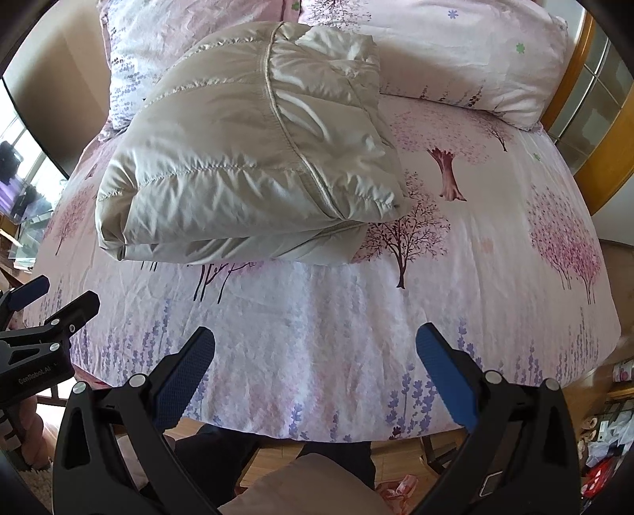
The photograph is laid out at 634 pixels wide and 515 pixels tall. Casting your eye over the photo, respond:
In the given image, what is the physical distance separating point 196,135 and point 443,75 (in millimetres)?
391

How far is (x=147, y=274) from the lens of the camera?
0.752 feet

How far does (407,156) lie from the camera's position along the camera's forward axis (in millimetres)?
265

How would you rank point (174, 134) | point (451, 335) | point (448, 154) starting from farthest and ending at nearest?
point (448, 154) → point (451, 335) → point (174, 134)

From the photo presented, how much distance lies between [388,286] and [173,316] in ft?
0.69

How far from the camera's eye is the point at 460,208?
0.23m

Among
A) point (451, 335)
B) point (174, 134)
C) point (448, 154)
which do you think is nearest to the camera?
point (174, 134)

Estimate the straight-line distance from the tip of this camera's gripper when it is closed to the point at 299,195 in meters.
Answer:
0.07

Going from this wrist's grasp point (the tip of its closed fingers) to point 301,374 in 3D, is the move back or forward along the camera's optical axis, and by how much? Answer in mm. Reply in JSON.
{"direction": "forward", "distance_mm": 50}

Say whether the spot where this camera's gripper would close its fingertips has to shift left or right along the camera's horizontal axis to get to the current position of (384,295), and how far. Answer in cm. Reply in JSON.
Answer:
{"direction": "right", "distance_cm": 6.1}

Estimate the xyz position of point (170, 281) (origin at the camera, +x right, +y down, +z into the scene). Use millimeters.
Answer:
(-153, 25, 224)

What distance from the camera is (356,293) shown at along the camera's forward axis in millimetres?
205

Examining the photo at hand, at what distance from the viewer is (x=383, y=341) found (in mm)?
186

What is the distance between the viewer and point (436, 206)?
23.6cm

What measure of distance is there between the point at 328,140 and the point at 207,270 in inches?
6.62

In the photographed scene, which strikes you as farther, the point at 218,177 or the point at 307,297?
the point at 307,297

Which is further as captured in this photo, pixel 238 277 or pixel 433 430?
pixel 238 277

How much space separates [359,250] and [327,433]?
0.17 metres

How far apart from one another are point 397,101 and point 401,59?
0.08m

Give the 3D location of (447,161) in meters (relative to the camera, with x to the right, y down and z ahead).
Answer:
(0.174, -0.125, 0.262)

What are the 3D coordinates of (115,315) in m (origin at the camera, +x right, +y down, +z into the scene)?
(-0.236, 0.069, 0.209)

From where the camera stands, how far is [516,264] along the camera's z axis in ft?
0.65

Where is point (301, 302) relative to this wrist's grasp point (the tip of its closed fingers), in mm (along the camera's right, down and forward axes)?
(-12, 2, 76)

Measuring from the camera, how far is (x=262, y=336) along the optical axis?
0.20 m

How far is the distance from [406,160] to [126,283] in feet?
1.23

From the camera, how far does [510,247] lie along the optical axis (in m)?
0.21

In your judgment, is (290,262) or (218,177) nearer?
(218,177)
